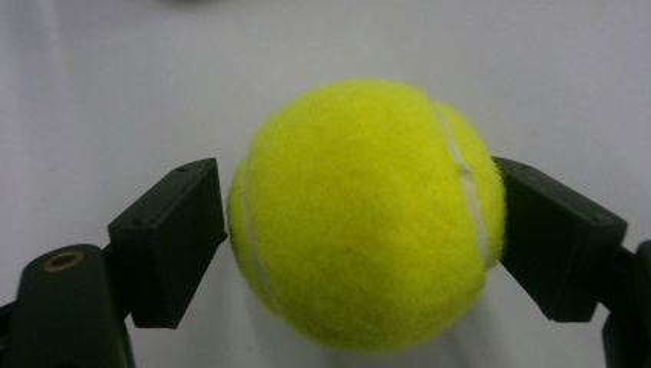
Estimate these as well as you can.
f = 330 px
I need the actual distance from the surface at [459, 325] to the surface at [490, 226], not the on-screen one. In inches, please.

2.6 in

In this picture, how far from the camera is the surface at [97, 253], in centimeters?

6.5 cm

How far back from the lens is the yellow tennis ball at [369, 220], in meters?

0.059 m

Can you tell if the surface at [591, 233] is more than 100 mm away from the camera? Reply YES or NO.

NO

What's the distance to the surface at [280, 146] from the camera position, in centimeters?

6.9 cm

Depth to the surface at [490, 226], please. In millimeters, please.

58 mm

